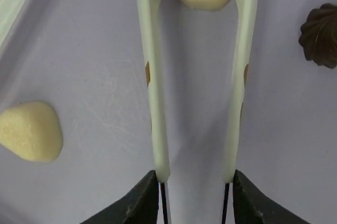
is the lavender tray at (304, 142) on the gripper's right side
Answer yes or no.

yes

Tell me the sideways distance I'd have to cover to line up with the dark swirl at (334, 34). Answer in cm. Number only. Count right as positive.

+6.1

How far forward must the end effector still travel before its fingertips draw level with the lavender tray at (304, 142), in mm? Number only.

21

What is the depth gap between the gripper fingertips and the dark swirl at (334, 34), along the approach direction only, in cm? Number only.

4.0

